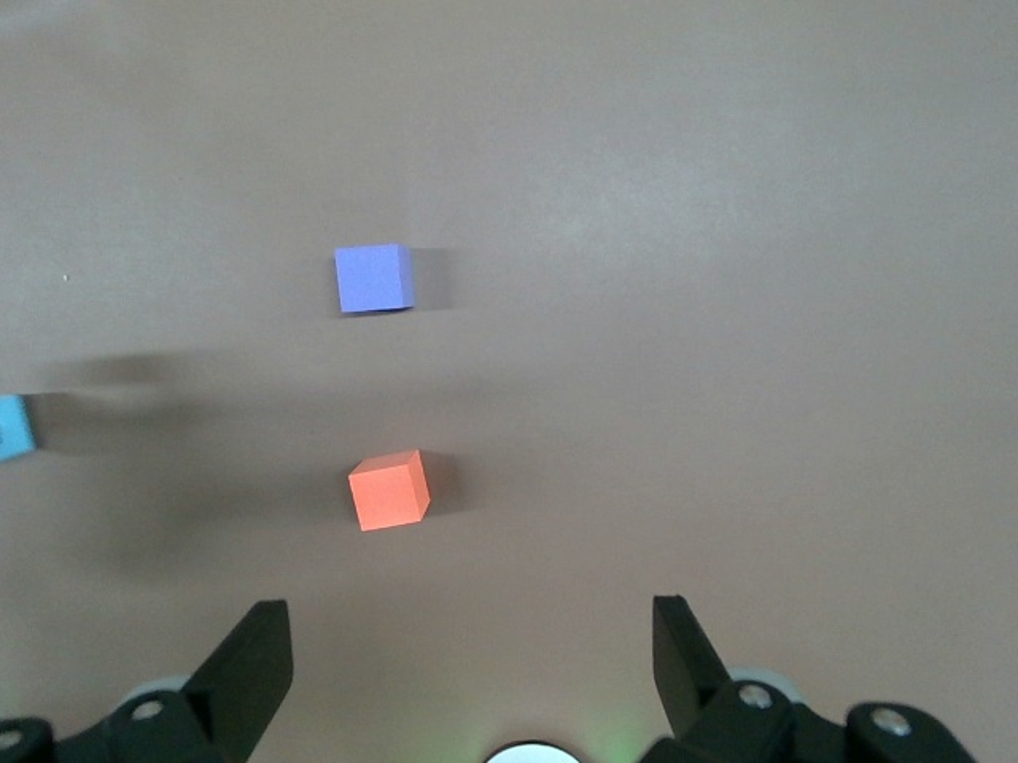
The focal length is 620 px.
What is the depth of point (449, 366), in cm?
65.7
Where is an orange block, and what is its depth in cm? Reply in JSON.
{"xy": [388, 488], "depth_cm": 61.5}
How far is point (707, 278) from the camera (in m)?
0.634
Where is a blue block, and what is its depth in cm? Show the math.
Pixel: (15, 426)
Opposite edges: (19, 395), (19, 457)
Size in pixels = 457 − 395 = 62 px
True size ≈ 6.8 cm
Distance from the camera = focal length × true size / size in pixels = 620 × 6.8 / 62 = 68.0 cm
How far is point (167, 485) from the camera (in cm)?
68.8
